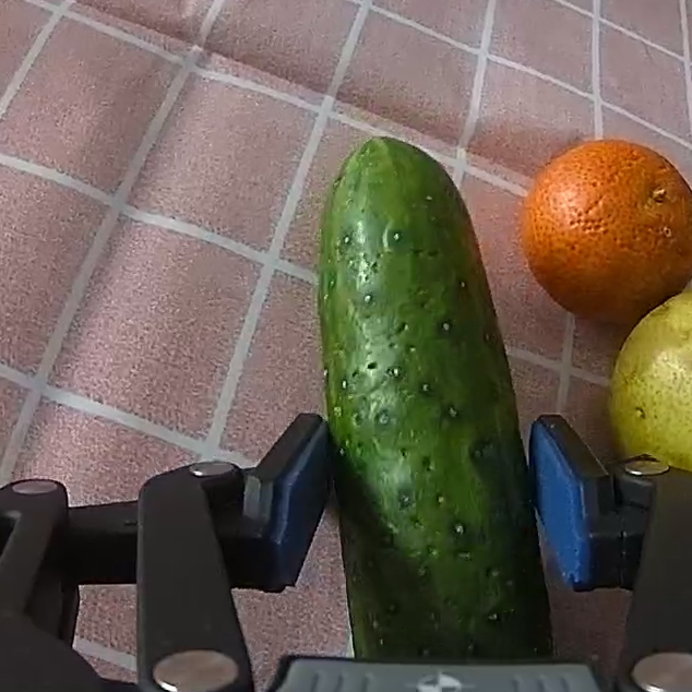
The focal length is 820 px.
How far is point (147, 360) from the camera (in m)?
0.163
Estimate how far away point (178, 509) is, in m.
0.090
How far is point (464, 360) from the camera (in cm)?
13.9
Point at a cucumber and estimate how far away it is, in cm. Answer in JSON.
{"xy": [442, 564], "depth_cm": 12.2}
